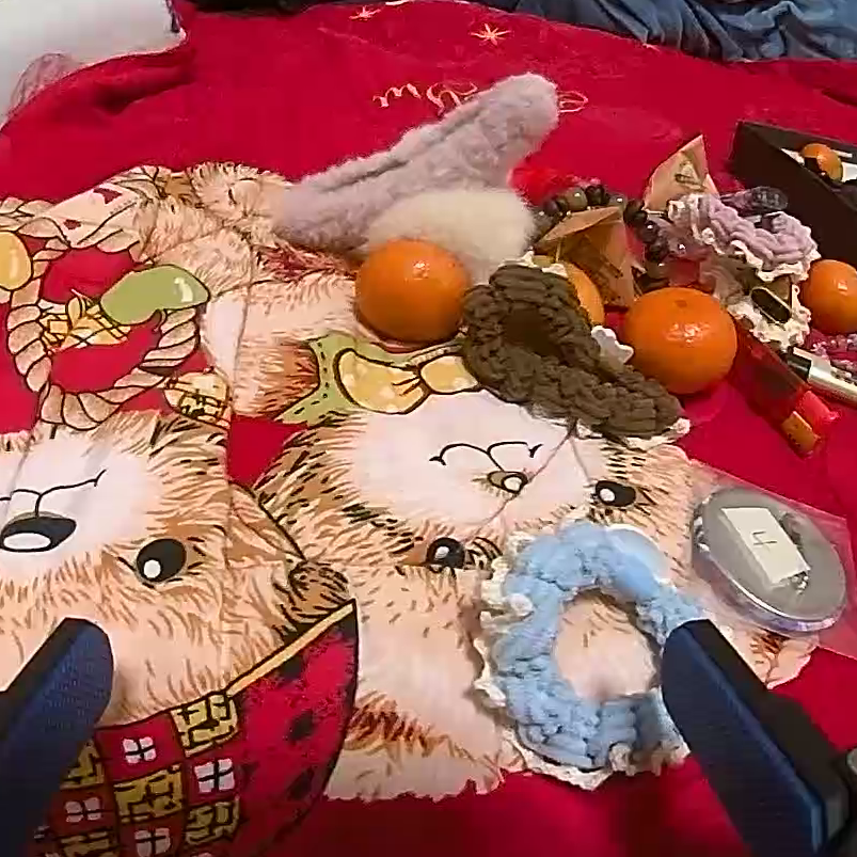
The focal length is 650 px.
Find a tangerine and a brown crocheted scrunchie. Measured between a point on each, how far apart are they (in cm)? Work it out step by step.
Tangerine: pixel (683, 337), depth ≈ 20.4 cm
Brown crocheted scrunchie: pixel (529, 347), depth ≈ 19.9 cm
Gap in the image plane ≈ 5.6 cm
Depth gap = 20.4 − 19.9 = 0.5 cm
Distance = √(gap in the image plane² + depth gap²) = √(5.6² + 0.5²) = 5.6 cm
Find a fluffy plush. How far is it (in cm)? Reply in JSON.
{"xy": [476, 144], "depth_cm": 20.5}
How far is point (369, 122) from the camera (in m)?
0.365
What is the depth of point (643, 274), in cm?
24.4
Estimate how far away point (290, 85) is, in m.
0.411
